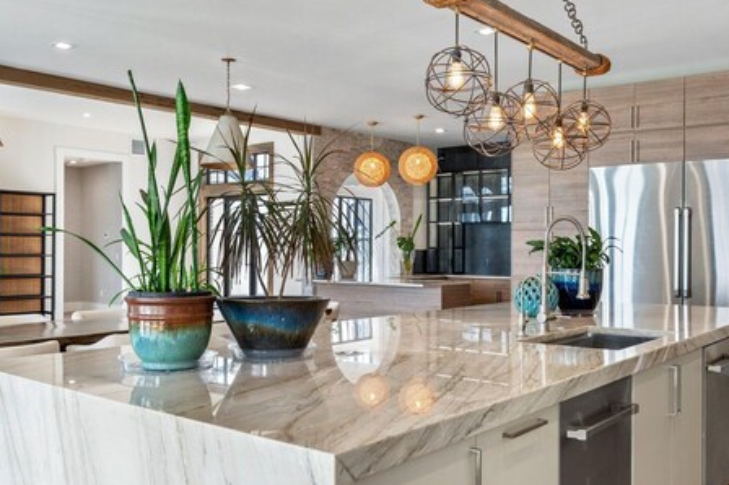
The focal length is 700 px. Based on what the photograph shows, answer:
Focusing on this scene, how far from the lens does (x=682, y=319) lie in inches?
129

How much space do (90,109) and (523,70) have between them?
531cm

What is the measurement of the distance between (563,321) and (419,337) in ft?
3.10

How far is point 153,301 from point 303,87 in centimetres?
502

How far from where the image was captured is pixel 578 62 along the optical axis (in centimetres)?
311

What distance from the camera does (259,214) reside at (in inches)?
79.7

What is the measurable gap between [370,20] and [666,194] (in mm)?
2864

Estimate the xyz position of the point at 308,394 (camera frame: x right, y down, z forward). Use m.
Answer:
(-0.12, 0.34, 1.54)

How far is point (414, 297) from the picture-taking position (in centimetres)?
706

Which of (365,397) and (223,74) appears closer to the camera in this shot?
(365,397)

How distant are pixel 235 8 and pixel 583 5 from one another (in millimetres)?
2132

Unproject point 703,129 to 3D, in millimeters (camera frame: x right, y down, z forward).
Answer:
(2714, -904, 5498)

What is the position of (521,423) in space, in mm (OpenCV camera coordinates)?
(370, 427, 1621)

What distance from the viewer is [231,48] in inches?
206

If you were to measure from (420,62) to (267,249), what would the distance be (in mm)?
3922

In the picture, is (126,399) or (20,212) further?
(20,212)

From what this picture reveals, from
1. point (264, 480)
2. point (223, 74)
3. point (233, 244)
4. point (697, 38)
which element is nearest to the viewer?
point (264, 480)

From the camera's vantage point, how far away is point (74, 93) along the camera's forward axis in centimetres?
633

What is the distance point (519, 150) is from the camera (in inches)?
270

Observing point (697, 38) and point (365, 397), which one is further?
point (697, 38)

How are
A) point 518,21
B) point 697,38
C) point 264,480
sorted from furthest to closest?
point 697,38 → point 518,21 → point 264,480

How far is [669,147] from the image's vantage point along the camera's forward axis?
5663 mm

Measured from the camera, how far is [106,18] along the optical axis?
15.0 ft
